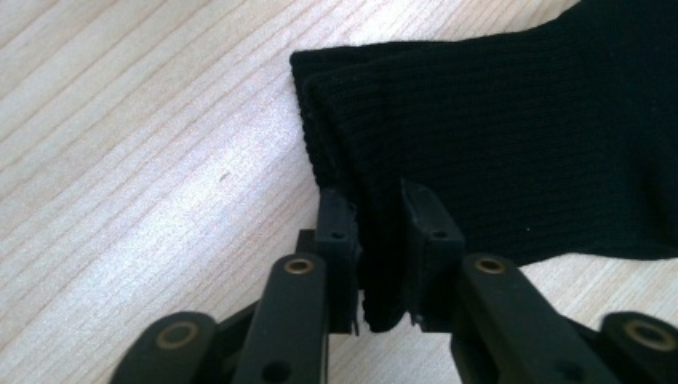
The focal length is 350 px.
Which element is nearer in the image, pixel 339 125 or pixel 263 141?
pixel 339 125

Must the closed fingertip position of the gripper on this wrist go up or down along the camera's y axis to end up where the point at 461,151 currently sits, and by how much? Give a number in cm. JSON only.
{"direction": "up", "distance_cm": 1.9}

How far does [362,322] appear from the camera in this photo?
103mm

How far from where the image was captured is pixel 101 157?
10.5cm

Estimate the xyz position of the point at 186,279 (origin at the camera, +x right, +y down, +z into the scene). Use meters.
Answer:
(-0.048, 0.027, 0.108)

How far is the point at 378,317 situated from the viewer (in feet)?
0.311

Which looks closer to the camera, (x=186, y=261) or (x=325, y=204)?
(x=325, y=204)

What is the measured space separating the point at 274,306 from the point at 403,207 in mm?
44

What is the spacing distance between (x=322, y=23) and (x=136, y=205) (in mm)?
83

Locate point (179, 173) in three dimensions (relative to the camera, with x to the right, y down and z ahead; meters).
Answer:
(-0.050, -0.006, 0.108)

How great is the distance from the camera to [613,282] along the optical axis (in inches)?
4.90

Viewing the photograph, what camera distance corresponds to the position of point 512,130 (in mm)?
97

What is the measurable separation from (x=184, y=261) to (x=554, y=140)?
0.380 feet

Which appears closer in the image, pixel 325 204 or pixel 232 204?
pixel 325 204

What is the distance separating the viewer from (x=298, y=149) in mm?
113

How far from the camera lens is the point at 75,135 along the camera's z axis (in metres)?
0.104

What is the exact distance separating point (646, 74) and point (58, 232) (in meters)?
0.182

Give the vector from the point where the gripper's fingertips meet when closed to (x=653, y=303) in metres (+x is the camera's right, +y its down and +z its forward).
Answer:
(0.105, 0.033, 0.013)

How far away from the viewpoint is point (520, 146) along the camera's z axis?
9.7 cm

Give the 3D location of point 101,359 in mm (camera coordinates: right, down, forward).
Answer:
(-72, 50, 104)

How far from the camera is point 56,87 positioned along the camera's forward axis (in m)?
0.104

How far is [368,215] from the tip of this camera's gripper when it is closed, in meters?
0.023

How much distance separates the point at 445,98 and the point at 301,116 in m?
0.044

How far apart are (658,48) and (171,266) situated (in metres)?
0.163

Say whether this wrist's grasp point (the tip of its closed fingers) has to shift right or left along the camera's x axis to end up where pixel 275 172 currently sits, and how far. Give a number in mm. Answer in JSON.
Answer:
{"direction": "left", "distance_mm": 30}
